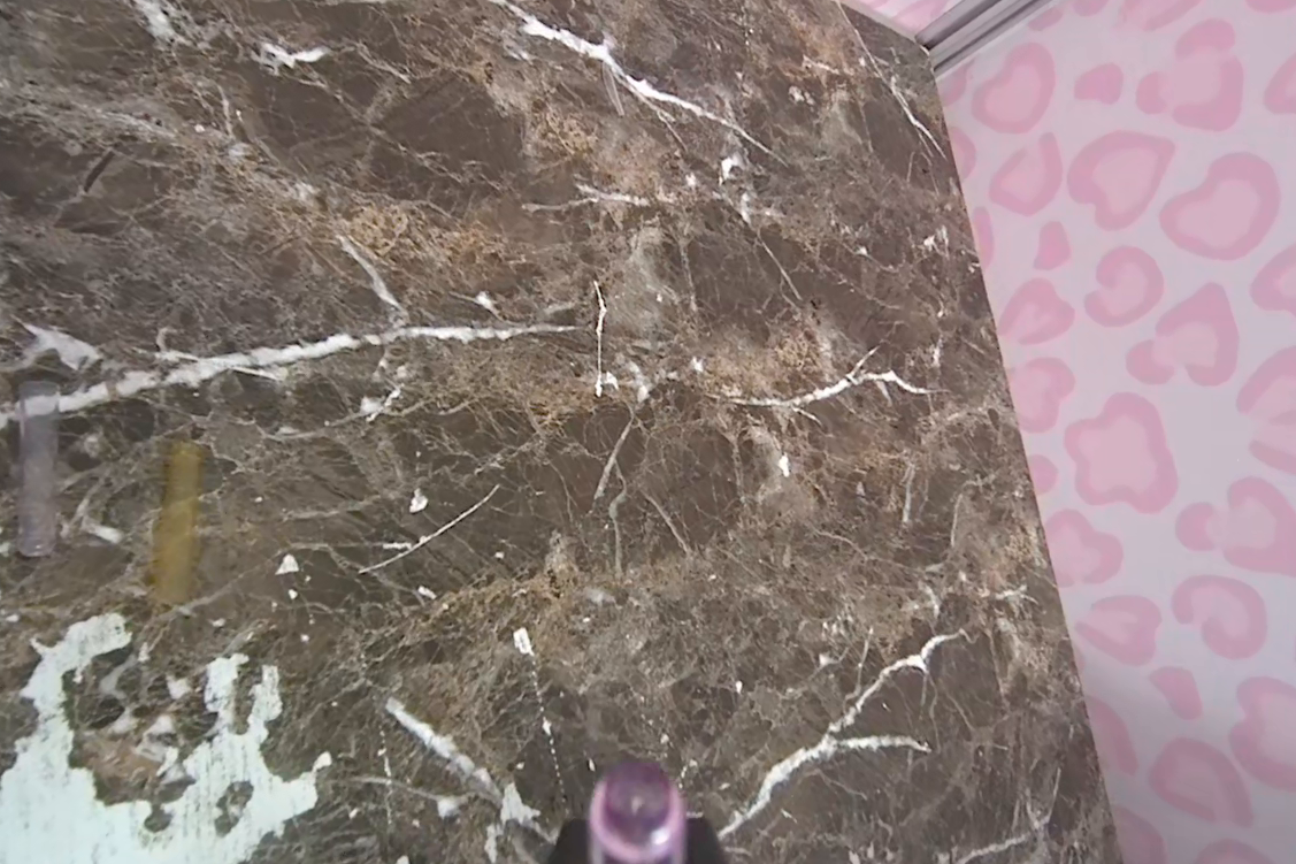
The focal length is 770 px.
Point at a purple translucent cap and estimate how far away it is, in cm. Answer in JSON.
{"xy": [639, 822], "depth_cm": 8.6}
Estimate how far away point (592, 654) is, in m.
0.33
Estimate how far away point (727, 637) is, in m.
0.38
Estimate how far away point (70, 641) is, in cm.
22.6
